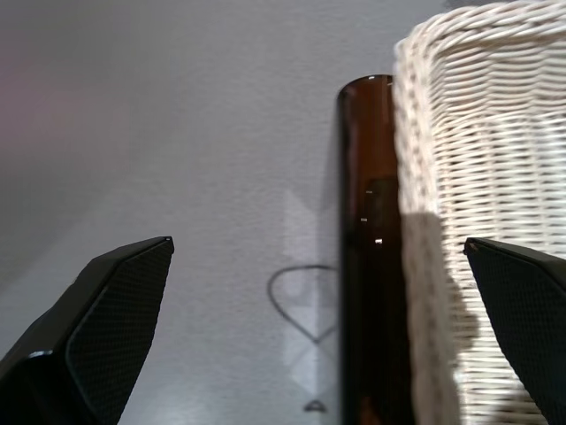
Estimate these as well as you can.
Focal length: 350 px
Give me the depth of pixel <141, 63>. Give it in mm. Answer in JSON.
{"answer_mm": 756}
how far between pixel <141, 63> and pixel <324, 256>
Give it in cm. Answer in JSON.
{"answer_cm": 58.5}
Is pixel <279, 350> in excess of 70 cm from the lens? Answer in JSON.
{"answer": false}
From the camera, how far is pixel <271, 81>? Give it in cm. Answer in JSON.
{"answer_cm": 65.4}
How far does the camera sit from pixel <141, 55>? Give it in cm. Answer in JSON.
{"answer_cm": 76.1}
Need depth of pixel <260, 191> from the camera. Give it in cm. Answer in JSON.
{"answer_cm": 60.6}
